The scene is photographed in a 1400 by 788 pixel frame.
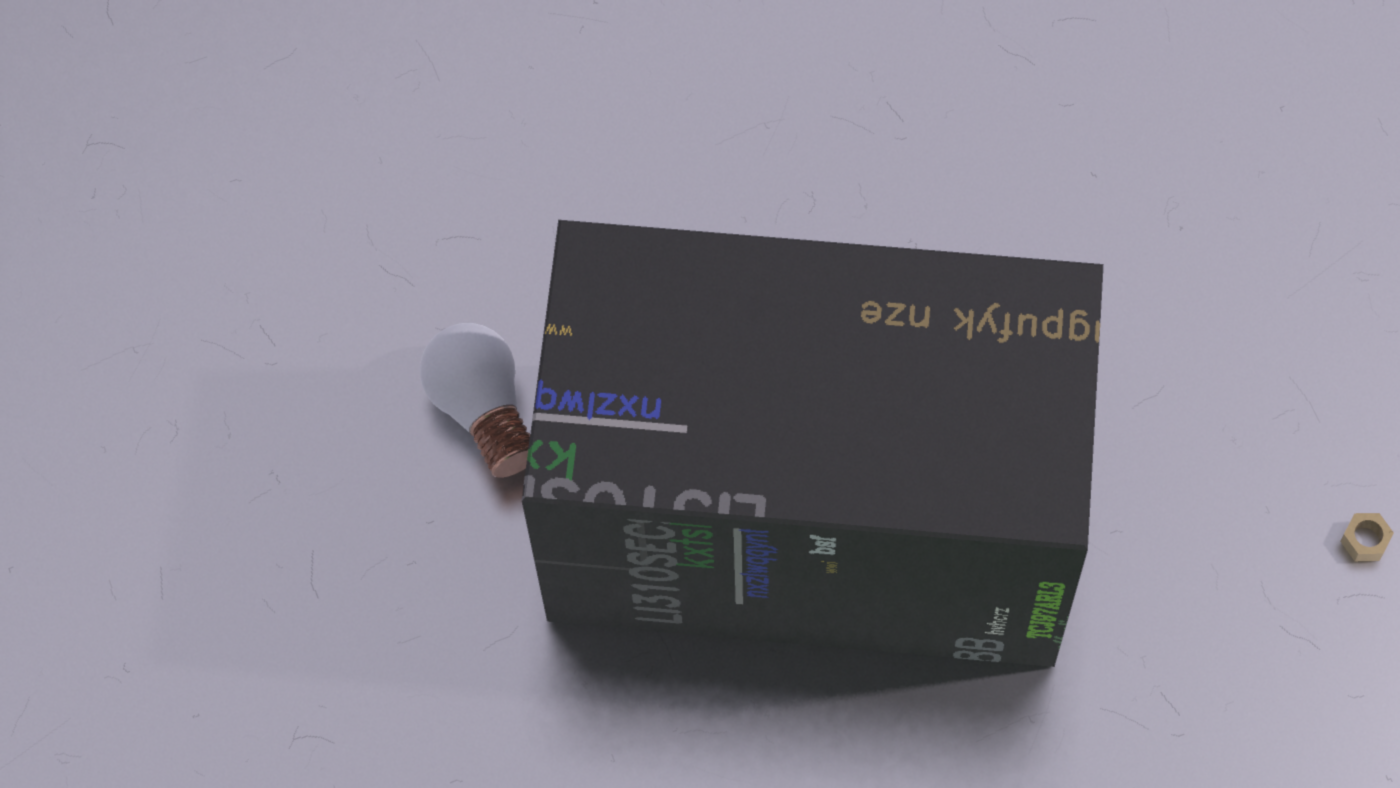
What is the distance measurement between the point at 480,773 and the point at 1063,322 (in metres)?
0.16

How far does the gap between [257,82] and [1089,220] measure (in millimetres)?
201

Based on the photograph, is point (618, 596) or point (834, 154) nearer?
point (618, 596)

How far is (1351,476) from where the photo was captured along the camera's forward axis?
694 mm

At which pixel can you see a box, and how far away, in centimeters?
[813, 441], 61.6 centimeters

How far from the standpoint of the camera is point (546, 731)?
2.214 ft

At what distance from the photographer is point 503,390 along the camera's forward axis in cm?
68.8

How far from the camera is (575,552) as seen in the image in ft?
2.10

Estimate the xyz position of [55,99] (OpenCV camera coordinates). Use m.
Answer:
(-0.154, -0.070, 0.737)

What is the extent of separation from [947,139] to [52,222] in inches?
8.33

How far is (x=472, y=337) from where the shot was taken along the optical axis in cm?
68.9

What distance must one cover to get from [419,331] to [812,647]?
0.12 meters

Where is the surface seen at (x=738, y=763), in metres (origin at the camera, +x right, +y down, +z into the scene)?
(0.008, 0.080, 0.671)

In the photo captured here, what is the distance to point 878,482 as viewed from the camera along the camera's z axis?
612mm

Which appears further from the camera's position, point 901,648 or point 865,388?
point 901,648

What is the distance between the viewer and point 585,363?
2.045 ft

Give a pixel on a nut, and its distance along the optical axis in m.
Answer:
[1372,524], 0.686 m

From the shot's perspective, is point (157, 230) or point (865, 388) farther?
point (157, 230)

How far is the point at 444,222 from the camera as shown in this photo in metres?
0.72
